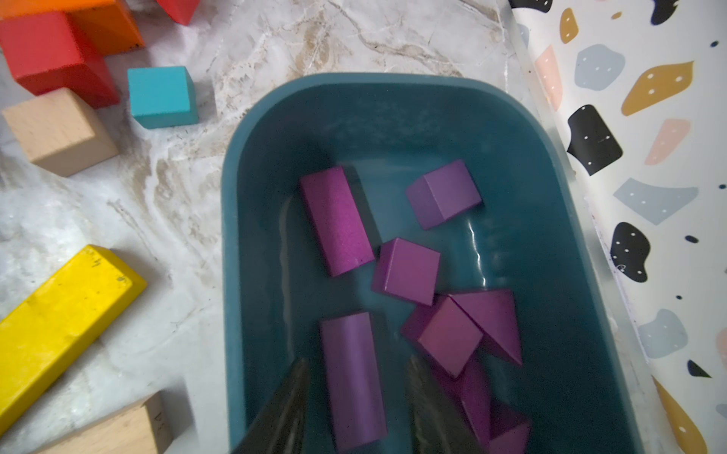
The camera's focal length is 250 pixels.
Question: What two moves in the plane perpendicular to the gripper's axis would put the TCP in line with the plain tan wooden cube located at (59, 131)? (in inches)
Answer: 5.9 inches to the left, 2.8 inches up

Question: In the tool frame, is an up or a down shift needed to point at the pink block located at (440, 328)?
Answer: down

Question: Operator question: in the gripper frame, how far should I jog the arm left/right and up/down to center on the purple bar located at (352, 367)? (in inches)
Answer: 0.2 inches to the left, 1.4 inches down

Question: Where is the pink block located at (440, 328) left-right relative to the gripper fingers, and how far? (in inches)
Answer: 1.7 inches to the right

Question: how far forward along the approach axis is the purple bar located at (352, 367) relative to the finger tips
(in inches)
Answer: 1.1 inches

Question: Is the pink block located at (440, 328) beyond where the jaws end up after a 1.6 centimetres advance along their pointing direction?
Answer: yes

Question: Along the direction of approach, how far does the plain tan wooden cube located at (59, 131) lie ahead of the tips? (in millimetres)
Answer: 68 millimetres

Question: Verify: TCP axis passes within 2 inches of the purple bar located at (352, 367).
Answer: yes

